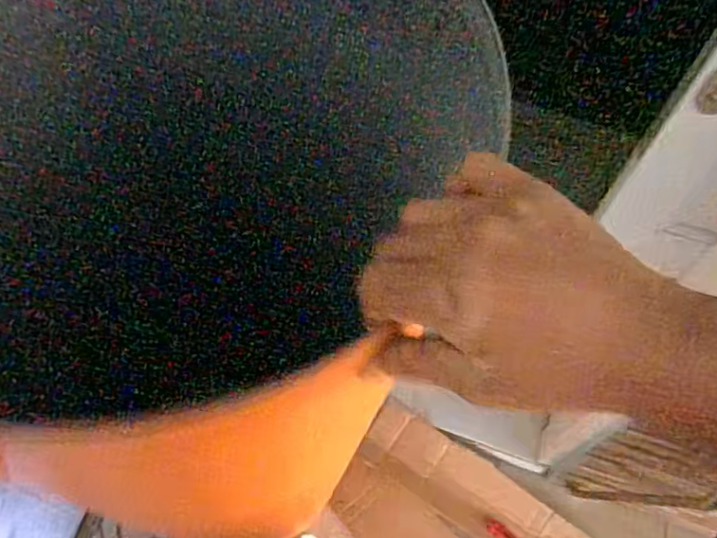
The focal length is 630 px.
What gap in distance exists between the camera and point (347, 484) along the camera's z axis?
1.358 m

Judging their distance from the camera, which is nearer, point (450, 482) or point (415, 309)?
point (415, 309)

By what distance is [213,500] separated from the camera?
4.334ft

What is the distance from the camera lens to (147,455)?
1323 millimetres

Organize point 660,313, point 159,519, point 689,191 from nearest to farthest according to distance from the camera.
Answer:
point 660,313, point 689,191, point 159,519

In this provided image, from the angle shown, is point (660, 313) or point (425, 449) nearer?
point (660, 313)

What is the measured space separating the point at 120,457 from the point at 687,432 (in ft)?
3.595

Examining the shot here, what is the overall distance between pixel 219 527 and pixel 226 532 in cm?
1.9

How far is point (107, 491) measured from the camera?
4.271ft

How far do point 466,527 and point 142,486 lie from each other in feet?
2.308

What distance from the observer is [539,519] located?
4.421ft

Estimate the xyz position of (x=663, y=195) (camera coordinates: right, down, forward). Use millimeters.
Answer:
(412, -97, 875)

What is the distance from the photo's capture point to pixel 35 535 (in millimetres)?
1116

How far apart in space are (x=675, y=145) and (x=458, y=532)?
3.030 feet

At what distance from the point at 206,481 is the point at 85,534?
26.3 centimetres

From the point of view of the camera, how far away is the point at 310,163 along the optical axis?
2.458 ft

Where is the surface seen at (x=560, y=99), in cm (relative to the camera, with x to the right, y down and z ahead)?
(26.8, -22.3, 86.6)

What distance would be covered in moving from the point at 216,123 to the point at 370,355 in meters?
0.435

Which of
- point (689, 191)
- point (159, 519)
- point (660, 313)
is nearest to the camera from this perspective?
point (660, 313)

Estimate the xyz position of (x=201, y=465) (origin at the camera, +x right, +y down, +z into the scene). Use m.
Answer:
(-0.344, 0.431, 1.346)

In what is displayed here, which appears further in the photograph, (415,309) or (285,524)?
(285,524)

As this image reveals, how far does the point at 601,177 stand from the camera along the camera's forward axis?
88.2 centimetres

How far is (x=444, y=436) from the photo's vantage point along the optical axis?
1.429 metres
